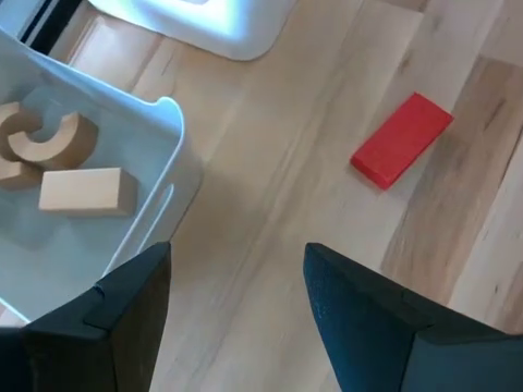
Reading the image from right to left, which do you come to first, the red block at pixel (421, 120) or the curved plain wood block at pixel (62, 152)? the red block
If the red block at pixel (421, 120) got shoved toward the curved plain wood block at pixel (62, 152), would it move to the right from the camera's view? no
